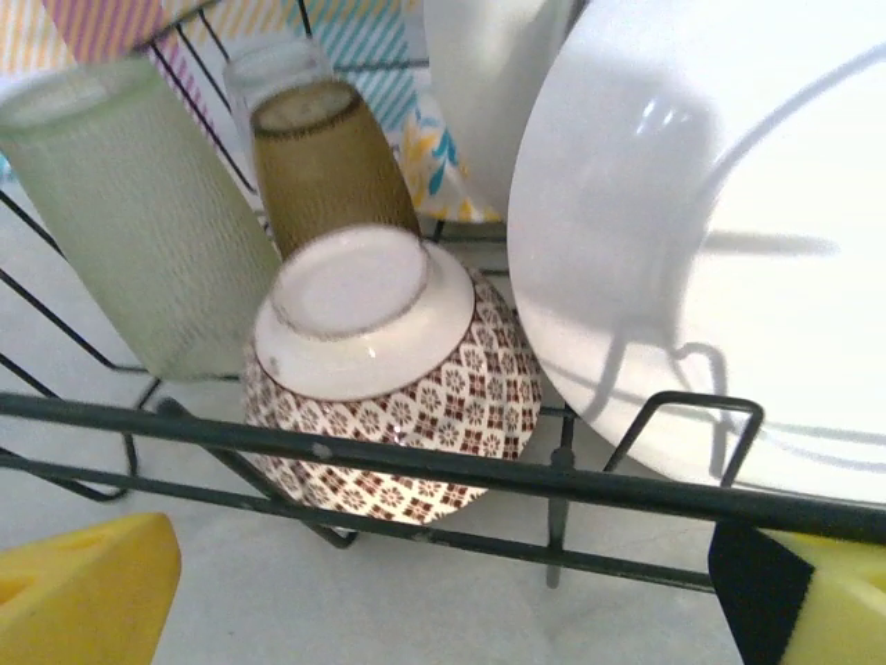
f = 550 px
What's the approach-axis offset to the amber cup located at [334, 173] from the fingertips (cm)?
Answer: 16.6 centimetres
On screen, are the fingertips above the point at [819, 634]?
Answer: Yes
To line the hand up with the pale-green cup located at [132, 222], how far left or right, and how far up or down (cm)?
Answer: Left 11.1 centimetres / up 2.3 centimetres
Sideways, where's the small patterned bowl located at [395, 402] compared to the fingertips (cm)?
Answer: Left 1.4 centimetres
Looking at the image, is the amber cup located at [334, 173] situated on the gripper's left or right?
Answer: Left
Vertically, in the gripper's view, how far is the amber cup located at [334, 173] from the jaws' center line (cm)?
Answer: Up 3.2 centimetres
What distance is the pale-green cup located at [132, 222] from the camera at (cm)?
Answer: 19.4 centimetres
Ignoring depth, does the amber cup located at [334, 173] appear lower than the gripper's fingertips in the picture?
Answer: No
